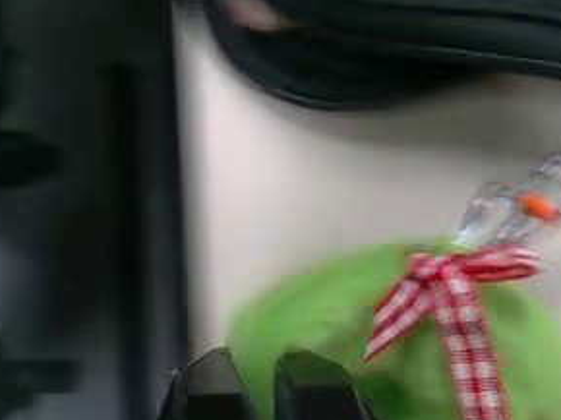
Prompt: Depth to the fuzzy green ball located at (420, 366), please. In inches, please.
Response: Around 3.9 in.

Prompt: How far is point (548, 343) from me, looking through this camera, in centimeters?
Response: Around 11.4 cm.

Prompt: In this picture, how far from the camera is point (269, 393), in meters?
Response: Around 0.085 m.

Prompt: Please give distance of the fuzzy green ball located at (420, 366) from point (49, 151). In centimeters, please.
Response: Around 77.8 cm.

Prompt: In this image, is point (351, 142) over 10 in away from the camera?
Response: Nope.

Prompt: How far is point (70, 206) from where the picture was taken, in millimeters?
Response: Around 814 mm.

